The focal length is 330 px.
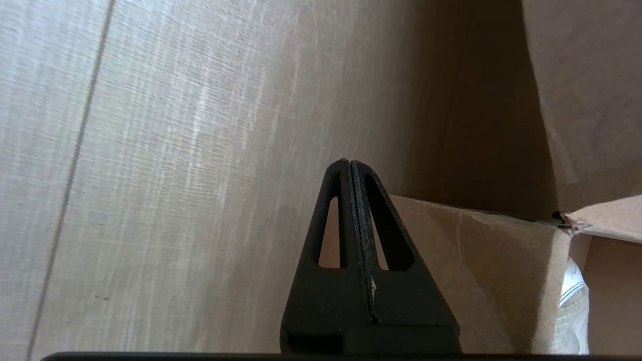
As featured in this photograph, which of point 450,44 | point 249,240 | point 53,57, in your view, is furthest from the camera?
point 450,44

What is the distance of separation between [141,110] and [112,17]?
0.044m

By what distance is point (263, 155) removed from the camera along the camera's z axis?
20.1 centimetres

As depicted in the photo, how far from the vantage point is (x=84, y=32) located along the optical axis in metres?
0.148

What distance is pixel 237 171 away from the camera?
0.194 metres

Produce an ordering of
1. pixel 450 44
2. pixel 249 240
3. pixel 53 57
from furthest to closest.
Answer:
pixel 450 44 → pixel 249 240 → pixel 53 57

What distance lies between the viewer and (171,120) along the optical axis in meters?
0.173

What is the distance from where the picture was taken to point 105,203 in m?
0.160

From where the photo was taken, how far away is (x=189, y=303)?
0.187 metres

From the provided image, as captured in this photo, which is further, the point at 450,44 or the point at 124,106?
the point at 450,44

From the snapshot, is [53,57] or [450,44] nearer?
[53,57]

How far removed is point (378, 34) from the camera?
238mm

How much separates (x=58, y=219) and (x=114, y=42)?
0.087 m

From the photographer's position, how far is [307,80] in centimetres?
21.2

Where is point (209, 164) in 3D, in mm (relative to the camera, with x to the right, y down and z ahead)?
(-63, -12, 186)

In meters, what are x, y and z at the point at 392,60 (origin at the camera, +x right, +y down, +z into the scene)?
(0.054, -0.095, 0.247)

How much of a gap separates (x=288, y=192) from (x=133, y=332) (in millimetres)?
115

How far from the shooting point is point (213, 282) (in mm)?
193

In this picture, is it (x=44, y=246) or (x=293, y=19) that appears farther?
(x=293, y=19)

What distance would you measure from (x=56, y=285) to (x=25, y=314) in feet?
0.051

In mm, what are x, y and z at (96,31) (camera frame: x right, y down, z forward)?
(-105, -72, 151)

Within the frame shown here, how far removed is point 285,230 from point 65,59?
14.3 centimetres

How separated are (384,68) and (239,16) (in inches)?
4.36
